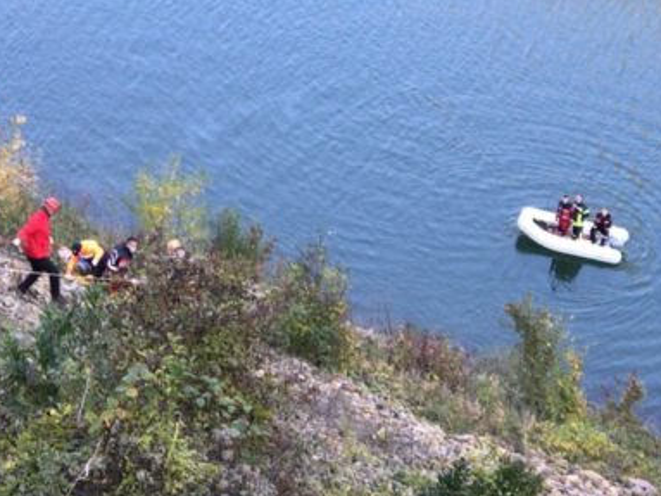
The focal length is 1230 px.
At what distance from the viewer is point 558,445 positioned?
1795 cm

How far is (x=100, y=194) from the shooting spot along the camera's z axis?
28986mm

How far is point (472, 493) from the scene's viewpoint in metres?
11.7

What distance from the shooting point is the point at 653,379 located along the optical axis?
83.9 ft

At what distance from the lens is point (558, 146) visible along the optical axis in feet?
104

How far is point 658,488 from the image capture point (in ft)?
56.9

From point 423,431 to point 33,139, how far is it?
1730 centimetres

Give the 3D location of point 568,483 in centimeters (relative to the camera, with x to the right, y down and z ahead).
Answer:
(311, 307, 1628)

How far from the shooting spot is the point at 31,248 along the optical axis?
16.0m

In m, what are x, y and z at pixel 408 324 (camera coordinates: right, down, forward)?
(1.56, 1.54, 24.99)

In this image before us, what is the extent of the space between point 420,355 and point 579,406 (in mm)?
2767

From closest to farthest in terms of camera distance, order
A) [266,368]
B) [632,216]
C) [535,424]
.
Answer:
[266,368] → [535,424] → [632,216]

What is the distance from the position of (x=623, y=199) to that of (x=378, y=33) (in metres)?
9.46

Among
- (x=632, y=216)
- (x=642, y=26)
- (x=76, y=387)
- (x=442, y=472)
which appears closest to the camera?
(x=76, y=387)

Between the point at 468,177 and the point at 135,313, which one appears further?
the point at 468,177

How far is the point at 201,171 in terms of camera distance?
94.5 feet

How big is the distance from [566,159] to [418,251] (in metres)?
5.46

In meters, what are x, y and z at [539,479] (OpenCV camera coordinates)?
(2.03, 2.25, 12.11)

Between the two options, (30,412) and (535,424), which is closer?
(30,412)

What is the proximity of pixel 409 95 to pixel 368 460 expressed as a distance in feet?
67.7

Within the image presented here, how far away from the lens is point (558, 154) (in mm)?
31525

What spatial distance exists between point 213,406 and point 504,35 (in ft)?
94.2
